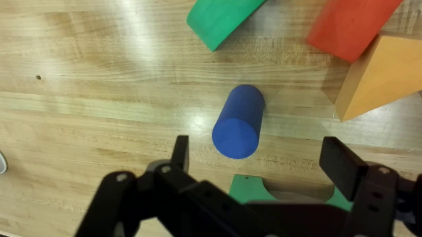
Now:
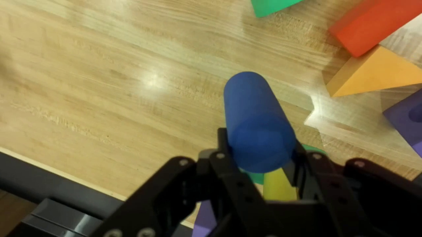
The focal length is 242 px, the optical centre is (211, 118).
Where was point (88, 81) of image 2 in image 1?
[82, 164]
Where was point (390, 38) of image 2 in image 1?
[400, 18]
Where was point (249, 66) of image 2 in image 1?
hidden
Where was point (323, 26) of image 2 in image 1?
[298, 35]
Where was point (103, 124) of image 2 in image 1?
hidden
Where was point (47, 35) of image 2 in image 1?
[36, 130]
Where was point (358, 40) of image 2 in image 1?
[345, 40]
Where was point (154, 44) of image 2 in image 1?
[125, 112]
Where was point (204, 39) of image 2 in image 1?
[171, 92]
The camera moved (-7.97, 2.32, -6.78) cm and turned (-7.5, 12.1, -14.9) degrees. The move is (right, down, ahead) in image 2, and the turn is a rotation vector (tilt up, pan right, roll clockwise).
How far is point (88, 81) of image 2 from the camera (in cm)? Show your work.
In image 1: (82, 164)
Lens distortion: small
Corrected for the turn = (82, 164) rotated by (7.5, -12.1, 14.9) degrees = (4, 90)
Disparity in x = 4 - 88 = -84 px
Pixels from centre = 4 - 211 = -207 px
Depth = (focal length * move right - pixels from centre * move ahead) / disparity = (242 * (-7.97) - (-207) * (-6.78)) / (-84) = (-1928.74 - 1403.46) / (-84) = -3332.2 / (-84) = 39.7 cm
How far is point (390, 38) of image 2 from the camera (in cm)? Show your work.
In image 1: (400, 18)
Lens distortion: small
Corrected for the turn = (400, 18) rotated by (7.5, -12.1, 14.9) degrees = (356, 38)
Disparity in x = 356 - 390 = -34 px
Pixels from centre = 356 - 211 = 145 px
Depth = (focal length * move right - pixels from centre * move ahead) / disparity = (242 * (-7.97) - 145 * (-6.78)) / (-34) = (-1928.74 - (-983.1)) / (-34) = -945.64 / (-34) = 27.8 cm
